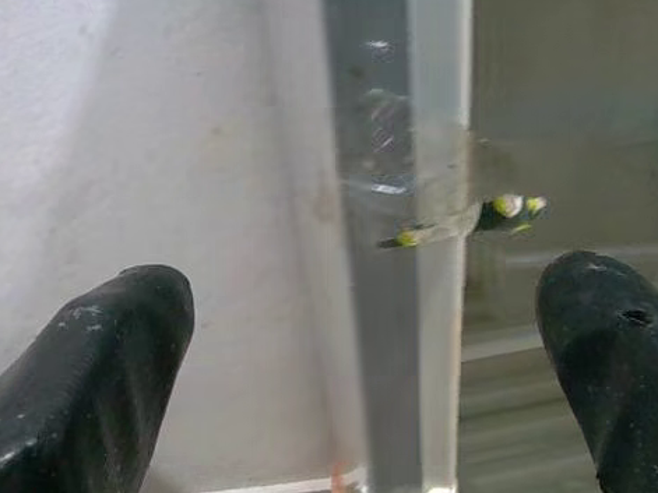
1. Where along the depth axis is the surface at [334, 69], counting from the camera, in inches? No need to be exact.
Roughly 5 inches from the viewpoint.
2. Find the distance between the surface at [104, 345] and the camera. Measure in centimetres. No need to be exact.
7 centimetres or so.
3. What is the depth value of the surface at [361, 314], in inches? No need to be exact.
Somewhere near 7 inches.
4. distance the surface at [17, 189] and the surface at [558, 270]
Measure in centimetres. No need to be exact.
Approximately 61 centimetres.
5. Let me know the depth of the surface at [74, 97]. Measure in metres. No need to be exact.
Somewhere near 0.54 metres.
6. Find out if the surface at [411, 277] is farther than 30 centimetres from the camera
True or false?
false
